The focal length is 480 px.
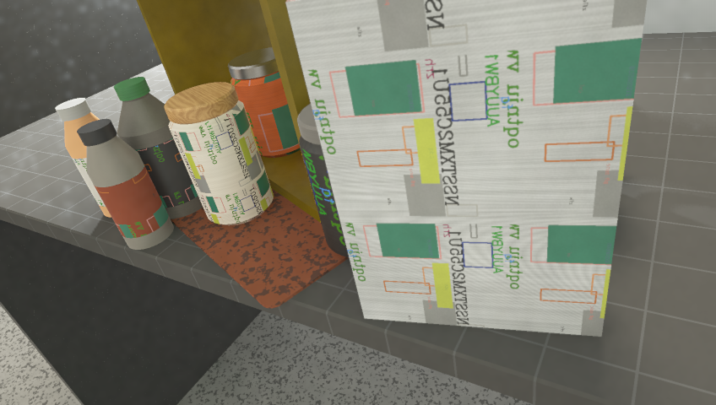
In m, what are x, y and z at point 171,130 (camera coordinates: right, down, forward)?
(-0.169, -0.066, 0.439)

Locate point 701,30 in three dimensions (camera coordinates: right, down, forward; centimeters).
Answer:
(52.4, -26.2, 73.6)

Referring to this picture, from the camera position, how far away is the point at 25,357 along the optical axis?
162.7 cm

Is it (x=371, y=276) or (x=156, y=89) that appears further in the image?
(x=156, y=89)

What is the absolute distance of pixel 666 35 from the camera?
713mm

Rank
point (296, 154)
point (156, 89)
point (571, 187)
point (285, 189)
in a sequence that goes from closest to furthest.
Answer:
point (571, 187), point (285, 189), point (296, 154), point (156, 89)

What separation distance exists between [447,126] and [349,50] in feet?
0.21

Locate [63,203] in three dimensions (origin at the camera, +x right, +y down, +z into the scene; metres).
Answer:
(-0.372, 0.002, 0.610)

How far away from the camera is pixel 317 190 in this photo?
379mm

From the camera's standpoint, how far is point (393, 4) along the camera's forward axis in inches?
8.76

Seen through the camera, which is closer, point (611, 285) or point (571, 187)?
point (571, 187)

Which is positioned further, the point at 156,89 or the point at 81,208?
the point at 156,89

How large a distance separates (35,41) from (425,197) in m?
0.97

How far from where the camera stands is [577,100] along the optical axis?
0.740 ft

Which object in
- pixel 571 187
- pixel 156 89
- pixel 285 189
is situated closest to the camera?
pixel 571 187

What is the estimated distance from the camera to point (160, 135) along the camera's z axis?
0.48 meters

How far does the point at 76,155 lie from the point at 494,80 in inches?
17.96

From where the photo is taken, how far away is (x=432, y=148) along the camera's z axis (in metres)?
0.26

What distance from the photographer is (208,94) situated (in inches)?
17.31

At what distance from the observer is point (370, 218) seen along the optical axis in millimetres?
298

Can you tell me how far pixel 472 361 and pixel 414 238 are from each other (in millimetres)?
90

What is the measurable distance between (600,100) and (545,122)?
0.03 meters

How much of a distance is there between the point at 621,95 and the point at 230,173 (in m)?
0.34
